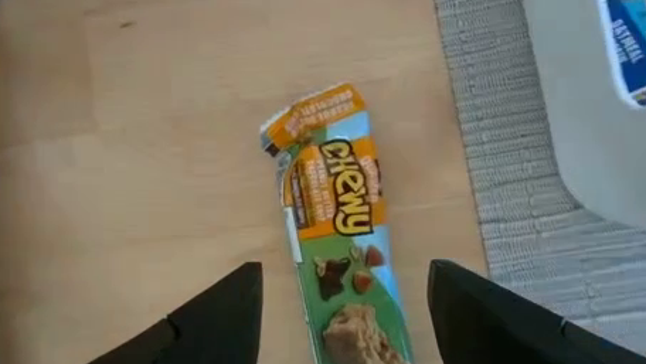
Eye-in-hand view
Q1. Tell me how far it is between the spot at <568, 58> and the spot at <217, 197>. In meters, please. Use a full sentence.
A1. Measured point to point, the spot at <568, 58> and the spot at <217, 197> are 0.134m apart.

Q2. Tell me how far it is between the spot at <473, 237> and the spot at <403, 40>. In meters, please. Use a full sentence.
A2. Measured point to point, the spot at <473, 237> and the spot at <403, 40> are 0.077m apart.

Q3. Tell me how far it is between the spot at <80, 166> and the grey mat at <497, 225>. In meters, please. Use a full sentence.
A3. Measured point to point, the spot at <80, 166> and the grey mat at <497, 225> are 0.164m apart.

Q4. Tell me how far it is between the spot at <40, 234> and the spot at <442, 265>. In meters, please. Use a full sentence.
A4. Measured point to point, the spot at <40, 234> and the spot at <442, 265> are 0.164m apart.

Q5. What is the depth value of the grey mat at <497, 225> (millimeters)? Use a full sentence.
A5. The grey mat at <497, 225> sits 169mm from the camera.

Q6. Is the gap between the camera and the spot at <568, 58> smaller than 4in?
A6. No

